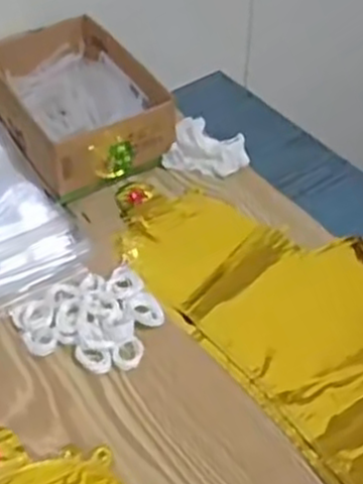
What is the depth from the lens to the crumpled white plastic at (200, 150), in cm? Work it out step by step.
Edge pixels: (169, 148), (249, 162)
Real span parallel to the image plane ≈ 7.6 cm
Span in pixels = sqrt((249 - 169)^2 + (162 - 148)^2) = 81 px
Focal length ≈ 750 px
Distance = focal length * real span / span in pixels = 750 * 7.6 / 81 = 70.4 cm
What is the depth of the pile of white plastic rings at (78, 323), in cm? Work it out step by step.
Edge pixels: (9, 315), (165, 316)
Real span parallel to the image plane ≈ 12.0 cm
Span in pixels = sqrt((165 - 9)^2 + (316 - 315)^2) = 156 px
Distance = focal length * real span / span in pixels = 750 * 12.0 / 156 = 57.7 cm
